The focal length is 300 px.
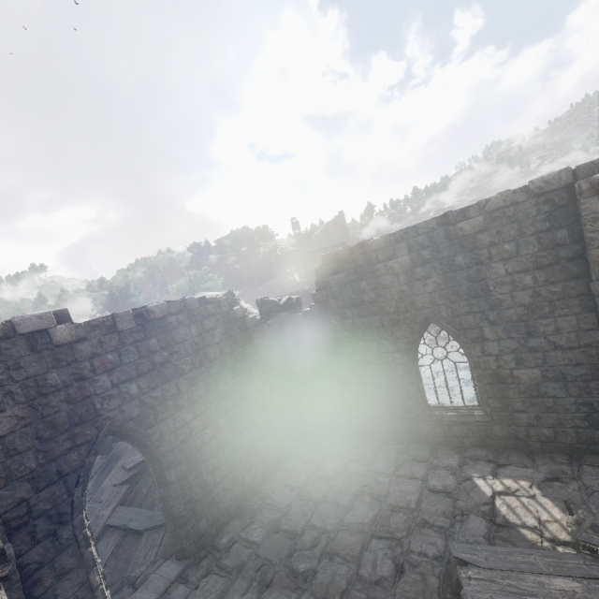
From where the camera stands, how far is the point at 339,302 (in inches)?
411

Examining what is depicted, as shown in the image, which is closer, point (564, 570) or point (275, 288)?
point (564, 570)

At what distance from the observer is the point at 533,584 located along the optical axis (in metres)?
4.74

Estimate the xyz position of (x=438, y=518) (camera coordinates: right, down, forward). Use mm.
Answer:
(3267, 5136, 7039)

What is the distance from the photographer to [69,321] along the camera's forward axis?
6828 mm

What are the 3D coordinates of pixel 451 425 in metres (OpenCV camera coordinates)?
(4.67, 3.87, 9.20)

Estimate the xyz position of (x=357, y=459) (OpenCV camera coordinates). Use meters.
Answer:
(1.90, 5.27, 9.90)

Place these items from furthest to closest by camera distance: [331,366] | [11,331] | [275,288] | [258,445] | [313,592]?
[275,288] → [331,366] → [258,445] → [313,592] → [11,331]

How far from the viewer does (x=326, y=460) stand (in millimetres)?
10242

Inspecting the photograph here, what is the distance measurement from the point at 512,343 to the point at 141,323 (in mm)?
9649

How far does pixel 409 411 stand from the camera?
9.85 meters

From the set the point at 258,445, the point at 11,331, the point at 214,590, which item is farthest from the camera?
the point at 258,445

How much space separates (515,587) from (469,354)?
16.5 ft

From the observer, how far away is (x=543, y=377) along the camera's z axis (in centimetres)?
767

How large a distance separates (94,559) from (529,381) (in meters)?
10.7

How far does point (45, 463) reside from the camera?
5.70 metres

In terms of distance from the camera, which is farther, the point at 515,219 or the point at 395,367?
the point at 395,367

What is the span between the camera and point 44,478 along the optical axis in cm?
565

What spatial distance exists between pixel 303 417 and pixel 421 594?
6774 millimetres

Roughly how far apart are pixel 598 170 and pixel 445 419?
7.28 m

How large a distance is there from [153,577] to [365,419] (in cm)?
733

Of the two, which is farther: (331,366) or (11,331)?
(331,366)

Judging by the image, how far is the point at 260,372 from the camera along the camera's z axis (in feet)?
34.8
